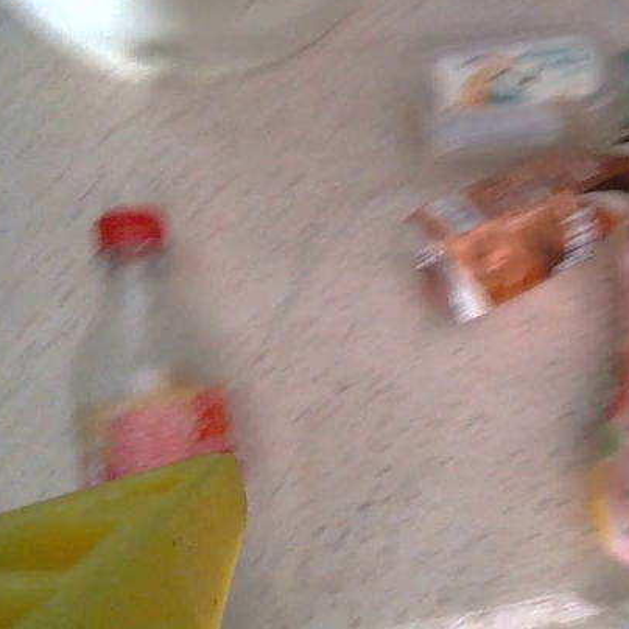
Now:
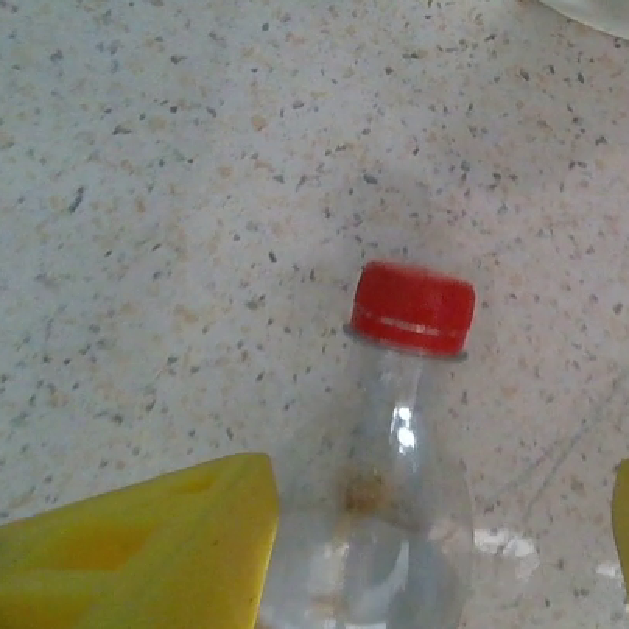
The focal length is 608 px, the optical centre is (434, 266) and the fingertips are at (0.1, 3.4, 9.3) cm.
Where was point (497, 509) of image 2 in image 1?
[263, 360]
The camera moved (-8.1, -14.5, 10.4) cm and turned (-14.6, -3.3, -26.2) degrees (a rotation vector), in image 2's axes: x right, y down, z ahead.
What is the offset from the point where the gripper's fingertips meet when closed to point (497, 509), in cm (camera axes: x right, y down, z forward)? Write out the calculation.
Same point in image 1: (263, 360)
Lens distortion: small
Corrected for the turn = (263, 360) rotated by (14.6, 3.3, 26.2) degrees = (309, 132)
Disparity in y = 132 - 509 = -377 px
Pixels from centre = 132 - 266 = -134 px
Depth = (focal length * move down - pixels from centre * move ahead) / disparity = (608 * (-14.5) - (-134) * 10.4) / (-377) = (-8816 - (-1393.6)) / (-377) = -7422.4 / (-377) = 19.7 cm
Right of the camera = (x - centre x) * depth / focal length = (497 - 434) * 19.7 / 608 = 2.0 cm
Down from the camera = (y - centre y) * depth / focal length = (509 - 266) * 19.7 / 608 = 7.9 cm
Offset = (right, down, depth) - fingertips = (2.0, 7.9, 19.7) - (0.1, 3.4, 9.3) = (1.9, 4.5, 10.4) cm
Between the fingers? no
